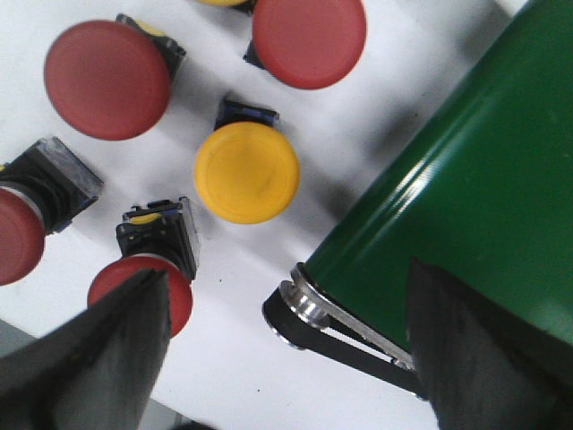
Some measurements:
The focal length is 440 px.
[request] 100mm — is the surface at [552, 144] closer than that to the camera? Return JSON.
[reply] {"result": false}
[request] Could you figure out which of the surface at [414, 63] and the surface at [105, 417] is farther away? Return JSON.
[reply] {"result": "surface at [414, 63]"}
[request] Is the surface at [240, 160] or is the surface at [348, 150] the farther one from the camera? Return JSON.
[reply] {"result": "surface at [348, 150]"}
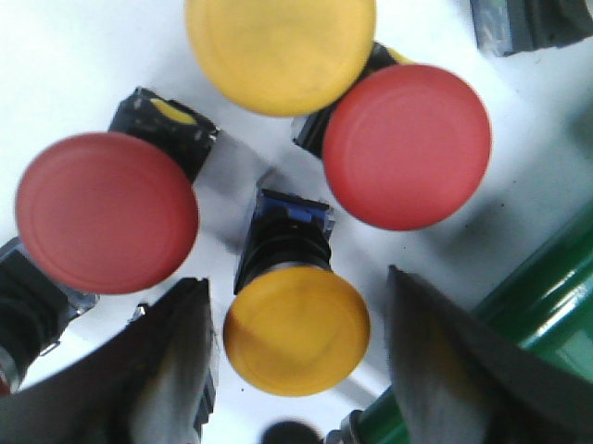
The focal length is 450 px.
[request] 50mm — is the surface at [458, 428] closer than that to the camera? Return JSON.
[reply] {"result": false}
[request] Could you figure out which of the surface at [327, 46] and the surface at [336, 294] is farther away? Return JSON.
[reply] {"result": "surface at [336, 294]"}
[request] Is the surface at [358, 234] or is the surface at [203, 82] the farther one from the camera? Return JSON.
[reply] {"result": "surface at [358, 234]"}
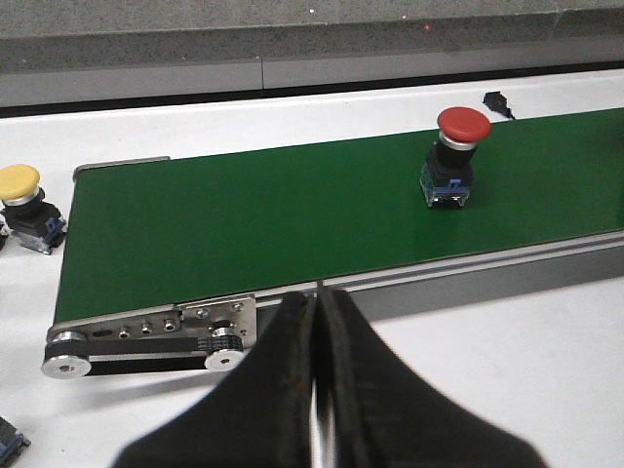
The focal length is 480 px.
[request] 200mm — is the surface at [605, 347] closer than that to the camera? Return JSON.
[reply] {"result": false}
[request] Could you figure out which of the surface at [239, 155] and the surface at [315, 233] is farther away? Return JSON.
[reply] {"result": "surface at [239, 155]"}
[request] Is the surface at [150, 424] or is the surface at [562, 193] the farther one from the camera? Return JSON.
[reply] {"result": "surface at [562, 193]"}
